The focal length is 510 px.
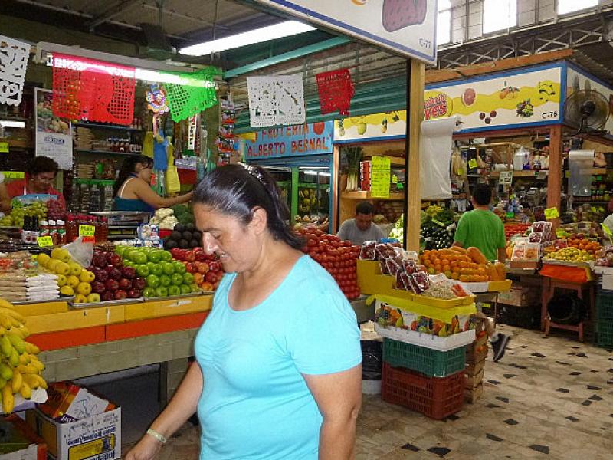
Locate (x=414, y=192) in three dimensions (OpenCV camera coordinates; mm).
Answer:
(1167, -401, 5481)

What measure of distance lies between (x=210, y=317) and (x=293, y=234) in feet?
1.21

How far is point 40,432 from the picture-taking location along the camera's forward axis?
305 centimetres

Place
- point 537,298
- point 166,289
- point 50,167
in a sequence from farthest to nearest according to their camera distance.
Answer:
point 537,298
point 50,167
point 166,289

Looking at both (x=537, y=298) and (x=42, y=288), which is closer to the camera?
(x=42, y=288)

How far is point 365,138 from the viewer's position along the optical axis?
966 centimetres

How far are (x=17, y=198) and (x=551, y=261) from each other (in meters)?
6.49

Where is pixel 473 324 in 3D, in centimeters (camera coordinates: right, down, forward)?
(147, 83, 450)

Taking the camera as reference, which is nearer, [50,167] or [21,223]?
[21,223]

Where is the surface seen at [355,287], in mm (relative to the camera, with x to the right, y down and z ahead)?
(441, 519, 4615)

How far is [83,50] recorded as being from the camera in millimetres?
4287

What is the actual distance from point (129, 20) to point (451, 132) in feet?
17.1

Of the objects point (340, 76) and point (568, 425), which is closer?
point (568, 425)

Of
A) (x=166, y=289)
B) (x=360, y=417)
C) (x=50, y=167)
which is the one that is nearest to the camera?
(x=166, y=289)

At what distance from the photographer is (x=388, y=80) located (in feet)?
22.9

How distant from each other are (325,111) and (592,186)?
31.7ft

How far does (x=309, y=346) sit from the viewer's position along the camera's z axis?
1278mm

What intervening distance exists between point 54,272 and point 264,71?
4964 mm

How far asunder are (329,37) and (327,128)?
452 cm

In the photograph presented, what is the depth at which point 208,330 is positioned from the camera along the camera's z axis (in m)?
1.52

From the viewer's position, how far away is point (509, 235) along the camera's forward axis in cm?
904

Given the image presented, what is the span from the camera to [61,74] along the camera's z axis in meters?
4.23

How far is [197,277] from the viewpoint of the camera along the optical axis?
363 cm
